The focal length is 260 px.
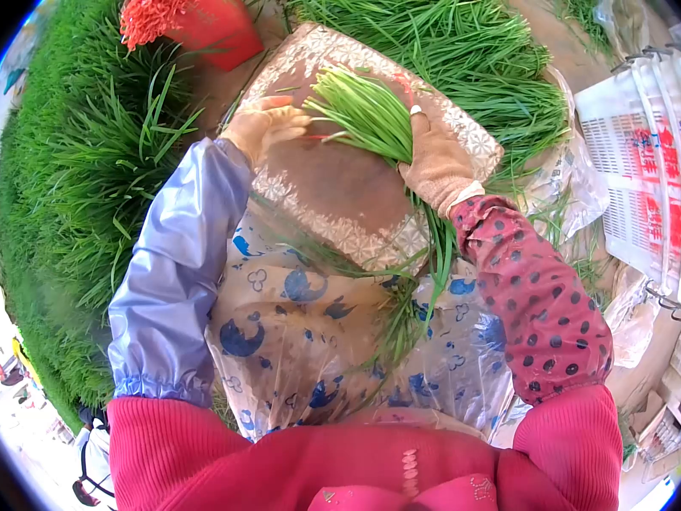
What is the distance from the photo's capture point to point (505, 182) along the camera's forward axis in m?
0.596

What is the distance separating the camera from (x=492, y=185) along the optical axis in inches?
23.30

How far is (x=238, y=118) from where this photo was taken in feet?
0.921

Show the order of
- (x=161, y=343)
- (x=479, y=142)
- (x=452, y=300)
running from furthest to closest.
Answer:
1. (x=479, y=142)
2. (x=452, y=300)
3. (x=161, y=343)

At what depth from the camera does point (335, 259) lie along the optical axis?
0.484 m

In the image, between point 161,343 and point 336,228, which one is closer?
point 161,343

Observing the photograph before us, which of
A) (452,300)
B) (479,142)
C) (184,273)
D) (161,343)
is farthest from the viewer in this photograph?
(479,142)

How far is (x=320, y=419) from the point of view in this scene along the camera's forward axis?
1.036 feet

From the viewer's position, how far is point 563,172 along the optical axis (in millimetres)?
509

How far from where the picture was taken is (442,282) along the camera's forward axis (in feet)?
1.228

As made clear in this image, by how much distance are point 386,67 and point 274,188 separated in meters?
0.277

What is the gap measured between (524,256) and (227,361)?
13.34 inches

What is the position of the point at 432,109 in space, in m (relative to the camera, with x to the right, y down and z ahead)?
(0.145, -0.234, 0.354)

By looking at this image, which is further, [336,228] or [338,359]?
[336,228]

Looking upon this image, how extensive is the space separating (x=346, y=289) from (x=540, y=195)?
633mm

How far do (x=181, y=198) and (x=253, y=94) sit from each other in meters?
0.259

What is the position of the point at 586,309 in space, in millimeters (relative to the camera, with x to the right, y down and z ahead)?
(225, 52, 156)

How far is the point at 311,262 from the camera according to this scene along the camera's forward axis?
1.583ft

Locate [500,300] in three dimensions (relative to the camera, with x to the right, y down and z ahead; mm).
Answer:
(166, 48, 234)

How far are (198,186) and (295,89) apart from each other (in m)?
0.254

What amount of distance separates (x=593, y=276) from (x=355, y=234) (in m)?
0.927

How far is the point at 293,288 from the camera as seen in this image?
0.297m
